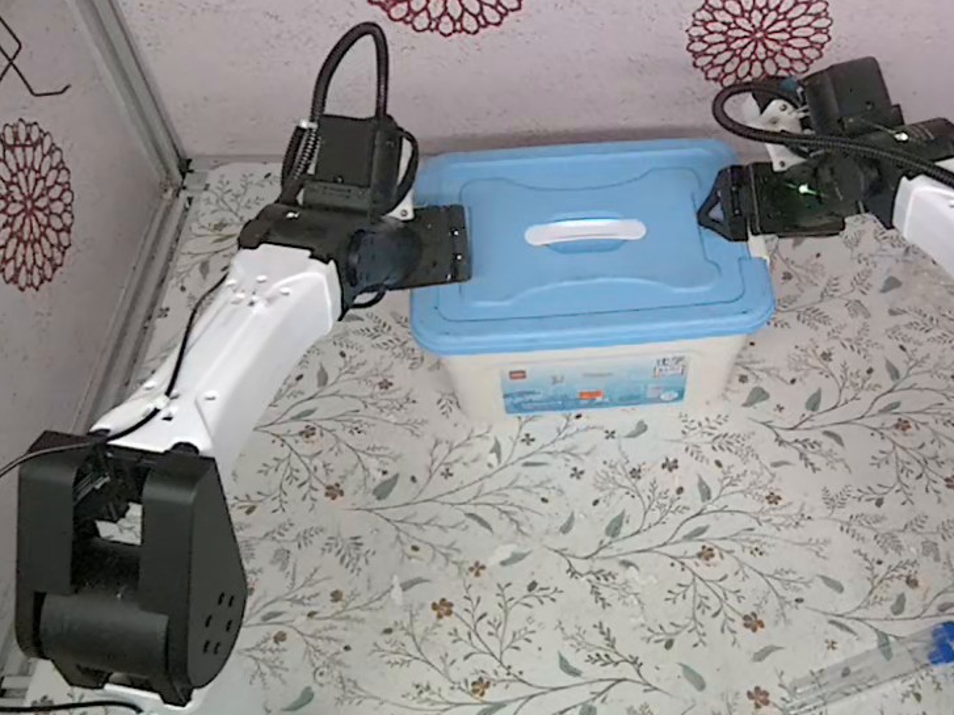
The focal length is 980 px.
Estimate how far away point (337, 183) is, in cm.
70.1
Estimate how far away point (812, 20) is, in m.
1.139
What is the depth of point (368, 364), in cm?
104.8
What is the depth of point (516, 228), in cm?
93.8
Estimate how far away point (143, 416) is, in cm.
49.8
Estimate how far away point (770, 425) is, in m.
1.003
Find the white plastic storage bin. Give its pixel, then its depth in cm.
(663, 375), 94.6 cm
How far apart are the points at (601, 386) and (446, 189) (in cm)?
24.8
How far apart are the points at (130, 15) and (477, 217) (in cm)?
50.1
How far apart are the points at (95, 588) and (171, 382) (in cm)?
10.6
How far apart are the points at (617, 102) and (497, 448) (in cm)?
47.2
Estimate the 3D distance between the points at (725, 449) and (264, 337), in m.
0.553
